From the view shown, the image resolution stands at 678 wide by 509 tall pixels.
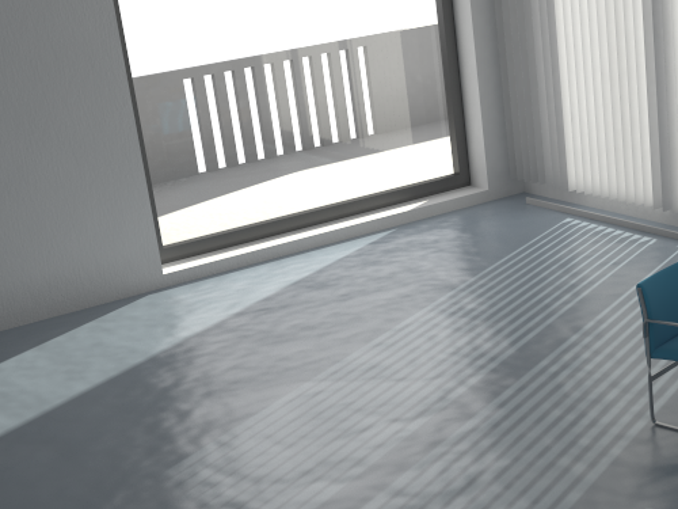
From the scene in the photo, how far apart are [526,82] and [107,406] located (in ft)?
15.6

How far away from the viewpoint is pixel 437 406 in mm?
6295

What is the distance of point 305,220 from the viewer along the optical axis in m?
9.90

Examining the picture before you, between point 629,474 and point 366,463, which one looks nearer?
point 629,474

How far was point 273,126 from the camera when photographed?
31.8 feet

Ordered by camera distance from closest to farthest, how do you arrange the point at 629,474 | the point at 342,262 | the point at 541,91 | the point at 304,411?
the point at 629,474 → the point at 304,411 → the point at 342,262 → the point at 541,91

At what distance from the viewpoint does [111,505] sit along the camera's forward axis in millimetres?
5695

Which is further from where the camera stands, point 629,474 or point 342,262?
point 342,262

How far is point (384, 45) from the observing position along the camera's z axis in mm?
10039

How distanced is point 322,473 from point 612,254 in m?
3.56

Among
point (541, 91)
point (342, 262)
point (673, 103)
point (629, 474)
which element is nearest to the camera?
point (629, 474)

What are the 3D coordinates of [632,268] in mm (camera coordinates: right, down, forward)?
(1997, 92, 8101)

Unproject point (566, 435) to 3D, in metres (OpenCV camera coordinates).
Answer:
(1.10, 0.87, 5.75)

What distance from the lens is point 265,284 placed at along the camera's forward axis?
8879 millimetres

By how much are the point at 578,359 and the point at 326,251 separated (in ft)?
10.7

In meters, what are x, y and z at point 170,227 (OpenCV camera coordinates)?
(-1.31, -0.21, 9.45)

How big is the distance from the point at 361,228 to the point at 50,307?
2.58 metres

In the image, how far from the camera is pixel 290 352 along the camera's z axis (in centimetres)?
740

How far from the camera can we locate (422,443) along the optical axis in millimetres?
5886

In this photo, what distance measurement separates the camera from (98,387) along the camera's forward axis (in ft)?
23.8

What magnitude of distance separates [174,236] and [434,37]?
2.82m

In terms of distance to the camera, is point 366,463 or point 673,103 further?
point 673,103

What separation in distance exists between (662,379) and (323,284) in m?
3.08
